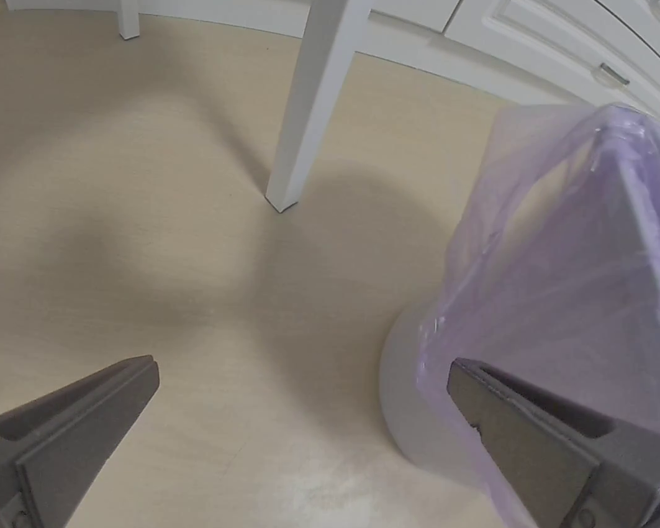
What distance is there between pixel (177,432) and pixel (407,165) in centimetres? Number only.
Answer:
37.9
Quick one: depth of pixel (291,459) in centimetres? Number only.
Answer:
23.7
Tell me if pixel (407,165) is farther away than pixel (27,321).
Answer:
Yes.
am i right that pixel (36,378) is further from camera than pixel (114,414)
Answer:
Yes.
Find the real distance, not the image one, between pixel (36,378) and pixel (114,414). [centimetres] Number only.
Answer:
21.8
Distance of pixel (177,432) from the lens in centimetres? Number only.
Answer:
21.9
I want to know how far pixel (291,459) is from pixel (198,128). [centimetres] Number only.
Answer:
33.9
